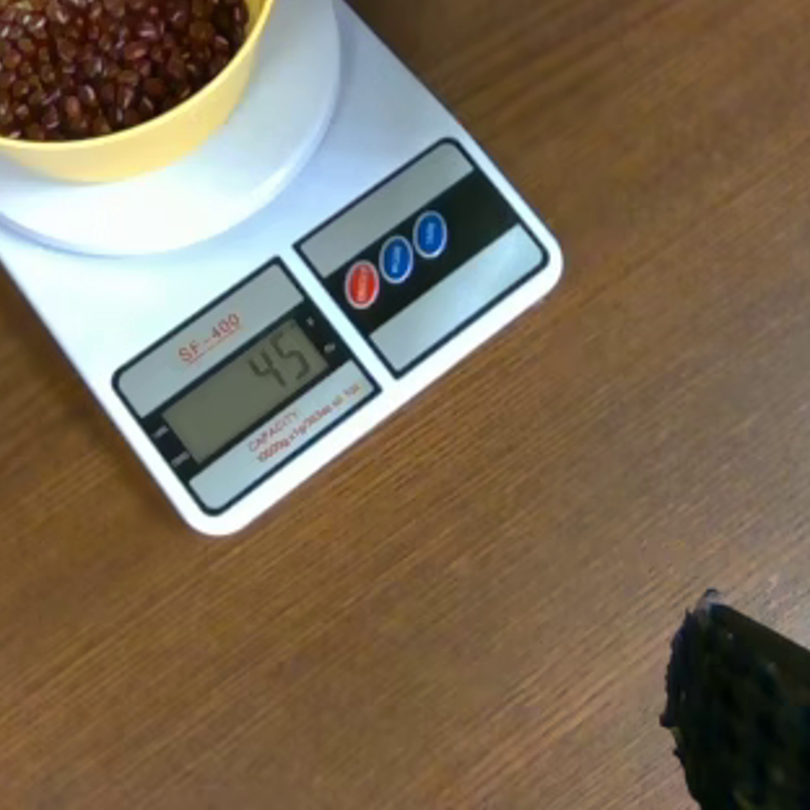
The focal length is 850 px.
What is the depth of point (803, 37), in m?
0.32
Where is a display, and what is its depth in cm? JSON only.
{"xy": [276, 367], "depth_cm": 27.1}
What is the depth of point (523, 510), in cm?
27.5
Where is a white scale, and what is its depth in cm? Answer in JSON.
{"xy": [266, 286], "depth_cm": 27.6}
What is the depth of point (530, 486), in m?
0.28
